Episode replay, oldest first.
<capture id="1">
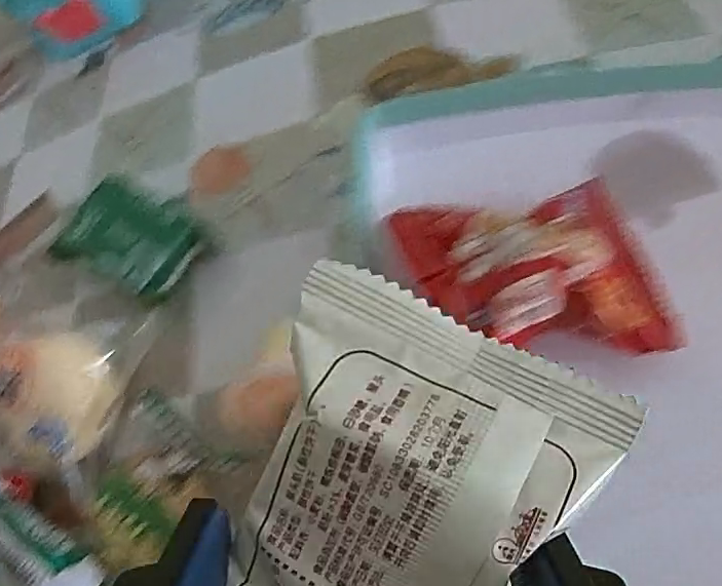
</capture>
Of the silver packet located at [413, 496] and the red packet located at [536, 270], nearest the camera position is the silver packet.
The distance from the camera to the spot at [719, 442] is 0.185 meters.
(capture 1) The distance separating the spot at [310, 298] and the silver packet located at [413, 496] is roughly 0.040 meters.
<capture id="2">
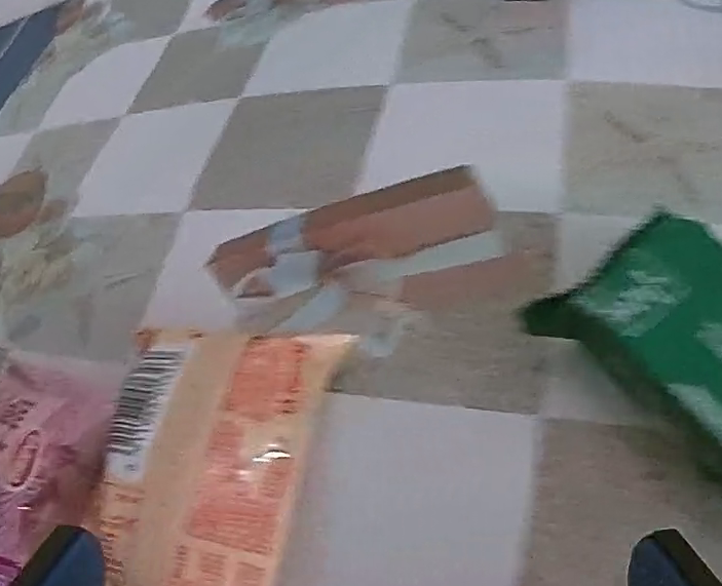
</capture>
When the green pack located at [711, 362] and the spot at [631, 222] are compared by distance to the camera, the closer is the green pack located at [711, 362].
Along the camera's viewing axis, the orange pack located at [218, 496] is 0.134 meters out.
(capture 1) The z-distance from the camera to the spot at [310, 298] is 0.116 meters.
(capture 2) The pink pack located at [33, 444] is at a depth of 0.152 meters.
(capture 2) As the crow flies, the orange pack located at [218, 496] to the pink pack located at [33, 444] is 0.060 meters.
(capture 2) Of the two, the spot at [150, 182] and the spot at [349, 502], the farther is the spot at [150, 182].
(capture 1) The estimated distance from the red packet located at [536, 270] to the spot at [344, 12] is 0.217 meters.
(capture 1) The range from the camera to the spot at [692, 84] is 0.228 meters.
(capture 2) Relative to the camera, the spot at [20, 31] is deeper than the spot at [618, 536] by 0.268 meters.
